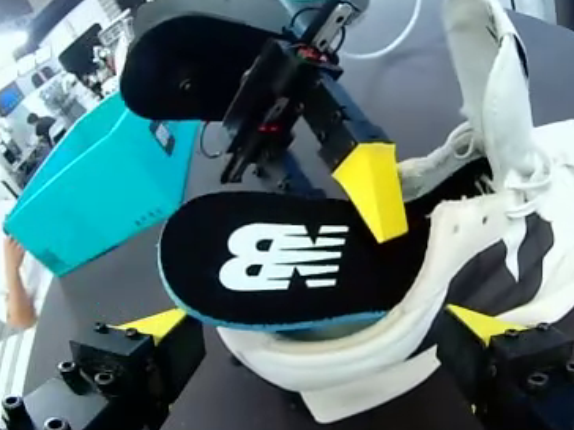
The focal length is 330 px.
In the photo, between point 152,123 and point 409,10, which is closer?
point 152,123

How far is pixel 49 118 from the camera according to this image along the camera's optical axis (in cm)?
423.3

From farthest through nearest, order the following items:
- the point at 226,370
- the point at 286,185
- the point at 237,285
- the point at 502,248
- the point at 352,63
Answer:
the point at 352,63, the point at 226,370, the point at 286,185, the point at 502,248, the point at 237,285

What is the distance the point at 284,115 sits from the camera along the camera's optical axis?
6.80 inches

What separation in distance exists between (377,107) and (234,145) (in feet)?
0.85

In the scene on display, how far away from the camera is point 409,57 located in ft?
1.45

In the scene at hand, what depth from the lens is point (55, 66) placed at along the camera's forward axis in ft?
15.72

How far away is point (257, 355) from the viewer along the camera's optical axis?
0.458ft

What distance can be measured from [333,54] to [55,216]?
0.44 m

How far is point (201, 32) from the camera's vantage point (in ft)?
0.44

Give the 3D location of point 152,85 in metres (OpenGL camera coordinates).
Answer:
(-0.067, 0.061, -0.144)

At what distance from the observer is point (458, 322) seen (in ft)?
0.29

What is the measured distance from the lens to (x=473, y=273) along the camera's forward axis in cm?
12.8

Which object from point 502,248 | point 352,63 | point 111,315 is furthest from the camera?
point 352,63

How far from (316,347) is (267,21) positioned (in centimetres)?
16.2

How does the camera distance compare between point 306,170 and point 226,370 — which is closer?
point 226,370

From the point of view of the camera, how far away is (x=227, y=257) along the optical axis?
0.11 metres

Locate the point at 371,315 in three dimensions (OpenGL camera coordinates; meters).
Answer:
(0.032, -0.039, -0.122)

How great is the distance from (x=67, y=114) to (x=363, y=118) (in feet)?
20.92

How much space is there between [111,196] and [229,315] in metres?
0.36

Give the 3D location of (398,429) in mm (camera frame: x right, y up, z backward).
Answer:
(61, -128, -159)

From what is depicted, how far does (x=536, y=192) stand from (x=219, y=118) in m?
0.17

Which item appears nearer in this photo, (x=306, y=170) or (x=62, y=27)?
(x=306, y=170)
